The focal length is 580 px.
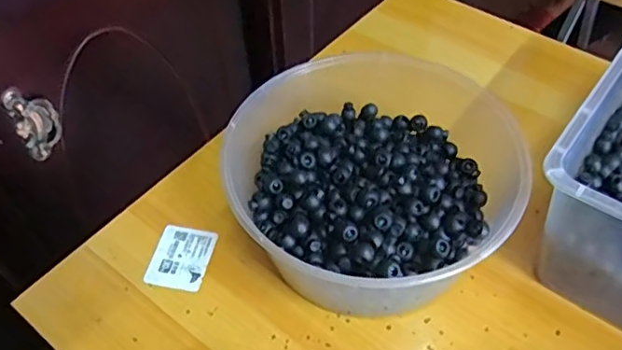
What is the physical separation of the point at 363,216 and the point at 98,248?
233 millimetres

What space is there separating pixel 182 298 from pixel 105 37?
27.4cm

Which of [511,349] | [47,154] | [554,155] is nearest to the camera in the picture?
[554,155]

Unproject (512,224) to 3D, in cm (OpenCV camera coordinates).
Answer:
(13.8, 3.4, 39.7)

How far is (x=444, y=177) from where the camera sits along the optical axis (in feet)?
1.566

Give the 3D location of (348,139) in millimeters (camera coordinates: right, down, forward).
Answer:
(32, -30, 497)

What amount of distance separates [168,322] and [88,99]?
0.261 metres

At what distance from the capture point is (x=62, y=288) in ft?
1.570

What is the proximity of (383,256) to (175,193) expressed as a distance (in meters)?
0.213

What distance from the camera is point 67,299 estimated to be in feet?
1.551

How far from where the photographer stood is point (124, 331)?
456 millimetres

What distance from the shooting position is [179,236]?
51.2 centimetres

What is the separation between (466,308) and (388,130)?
0.165 m

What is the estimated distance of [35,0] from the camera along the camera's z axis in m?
0.490

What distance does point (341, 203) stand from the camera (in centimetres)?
45.3

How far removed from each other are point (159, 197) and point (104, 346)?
14.4cm

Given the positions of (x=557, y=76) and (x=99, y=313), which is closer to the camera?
(x=99, y=313)

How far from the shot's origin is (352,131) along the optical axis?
1.657 ft

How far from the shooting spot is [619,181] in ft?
1.552

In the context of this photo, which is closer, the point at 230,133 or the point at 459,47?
the point at 230,133

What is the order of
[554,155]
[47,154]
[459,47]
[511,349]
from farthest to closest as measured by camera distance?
[459,47] > [47,154] > [511,349] > [554,155]

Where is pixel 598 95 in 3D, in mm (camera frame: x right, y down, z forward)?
(203, -56, 411)
